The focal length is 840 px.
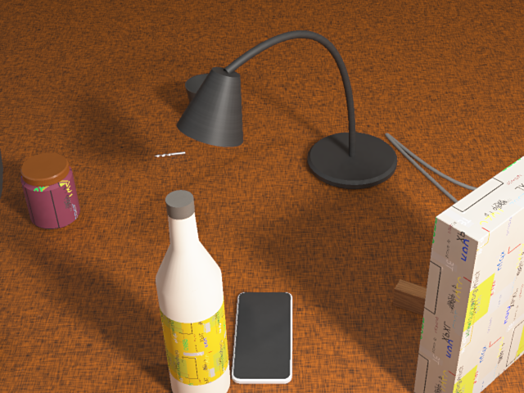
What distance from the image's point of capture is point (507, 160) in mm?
1445

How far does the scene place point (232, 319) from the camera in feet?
3.839

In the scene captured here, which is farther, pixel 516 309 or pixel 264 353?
pixel 264 353

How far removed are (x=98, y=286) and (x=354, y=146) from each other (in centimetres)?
48.7

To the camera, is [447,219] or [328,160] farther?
[328,160]

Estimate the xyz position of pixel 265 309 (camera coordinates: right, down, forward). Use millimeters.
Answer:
(5, 157, 1173)

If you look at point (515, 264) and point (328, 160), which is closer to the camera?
point (515, 264)

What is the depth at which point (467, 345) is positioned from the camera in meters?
0.955

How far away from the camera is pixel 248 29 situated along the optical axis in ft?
6.087

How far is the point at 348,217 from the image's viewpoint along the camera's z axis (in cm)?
133.7

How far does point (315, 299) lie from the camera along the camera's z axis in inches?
47.10

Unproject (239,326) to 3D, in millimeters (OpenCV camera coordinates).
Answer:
(-31, 177, 1149)

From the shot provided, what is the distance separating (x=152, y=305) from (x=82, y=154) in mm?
413

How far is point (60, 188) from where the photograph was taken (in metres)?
1.291

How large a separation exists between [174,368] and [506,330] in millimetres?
404

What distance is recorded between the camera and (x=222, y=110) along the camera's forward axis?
113.6cm

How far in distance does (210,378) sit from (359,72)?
2.809ft
